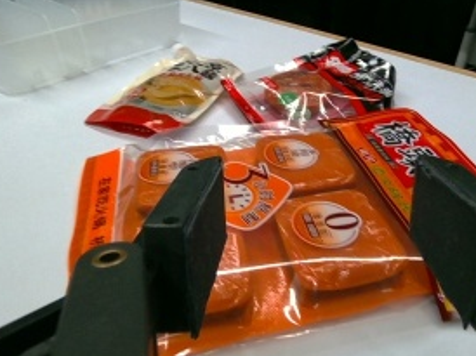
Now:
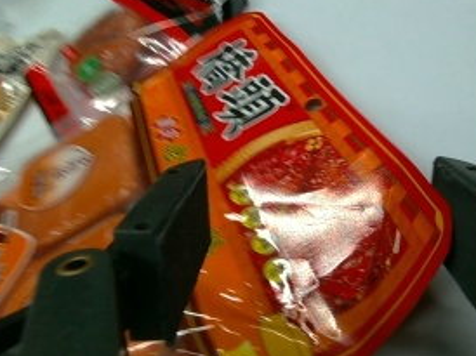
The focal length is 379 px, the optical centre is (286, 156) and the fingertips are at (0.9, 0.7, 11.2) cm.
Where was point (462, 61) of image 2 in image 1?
out of view
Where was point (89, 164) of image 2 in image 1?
[316, 155]
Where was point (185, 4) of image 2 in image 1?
[357, 86]
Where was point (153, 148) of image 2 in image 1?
[364, 162]
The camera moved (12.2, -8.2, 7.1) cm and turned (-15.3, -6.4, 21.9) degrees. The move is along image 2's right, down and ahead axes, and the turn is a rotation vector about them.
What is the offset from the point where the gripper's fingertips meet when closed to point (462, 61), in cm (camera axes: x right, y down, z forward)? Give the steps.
Same point in image 1: out of view, so can't triangulate
Estimated depth ~ 16.4 cm
Right of the camera = (x - centre x) * depth / focal length = (462 - 286) * 16.4 / 379 = 7.6 cm
Down from the camera = (y - centre y) * depth / focal length = (61 - 156) * 16.4 / 379 = -4.1 cm
Offset = (right, down, depth) - fingertips = (7.6, -4.1, 16.4) - (0.9, 0.7, 11.2) = (6.7, -4.8, 5.2) cm
Between the fingers? no
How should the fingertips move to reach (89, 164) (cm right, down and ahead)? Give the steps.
Same point in image 1: (316, 155)
Lens distortion: small
With the camera's turn undone = (316, 155) rotated by (15.3, 6.4, -21.9) degrees = (338, 33)
Shift in x = 338 - 89 = 249 px
Pixels from centre = 338 - 286 = 52 px
Depth = (focal length * move right - pixels from centre * move ahead) / shift = (379 * 12.2 - 52 * 7.1) / 249 = (4623.8 - 369.2) / 249 = 4254.6 / 249 = 17.1 cm
Right of the camera = (x - centre x) * depth / focal length = (89 - 286) * 17.1 / 379 = -8.9 cm
Down from the camera = (y - centre y) * depth / focal length = (164 - 156) * 17.1 / 379 = 0.4 cm
Offset = (right, down, depth) - fingertips = (-8.9, 0.4, 17.1) - (0.9, 0.7, 11.2) = (-9.8, -0.3, 5.9) cm
Between the fingers? no
